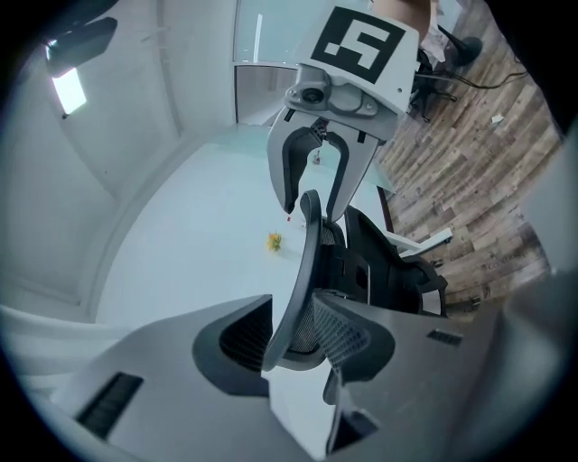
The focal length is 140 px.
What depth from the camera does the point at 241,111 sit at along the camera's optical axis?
6.071 feet

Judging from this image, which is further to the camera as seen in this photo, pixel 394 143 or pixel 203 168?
pixel 394 143

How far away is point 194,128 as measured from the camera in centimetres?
186.0

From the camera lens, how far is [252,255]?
0.926 metres

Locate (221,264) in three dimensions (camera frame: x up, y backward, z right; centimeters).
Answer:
(-24.9, -86.6, -48.2)

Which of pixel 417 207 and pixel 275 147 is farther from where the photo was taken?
pixel 417 207

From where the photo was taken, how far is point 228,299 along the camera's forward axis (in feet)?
2.530

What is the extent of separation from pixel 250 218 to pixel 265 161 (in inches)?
31.00

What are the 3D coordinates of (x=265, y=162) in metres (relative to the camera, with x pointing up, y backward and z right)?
(0.748, -1.442, -0.300)

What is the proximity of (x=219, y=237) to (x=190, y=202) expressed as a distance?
497 mm

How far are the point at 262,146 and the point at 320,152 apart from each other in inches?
29.88

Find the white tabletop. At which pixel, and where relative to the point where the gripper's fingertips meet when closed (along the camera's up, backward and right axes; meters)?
(181, 262), offset (-0.189, -0.710, -0.810)

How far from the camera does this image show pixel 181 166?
4.234ft

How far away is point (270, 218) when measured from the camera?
1087 mm

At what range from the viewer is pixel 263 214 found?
110.0 centimetres

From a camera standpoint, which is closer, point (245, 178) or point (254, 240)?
point (254, 240)

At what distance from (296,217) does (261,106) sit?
300.6 cm

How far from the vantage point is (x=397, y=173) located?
56.21 inches
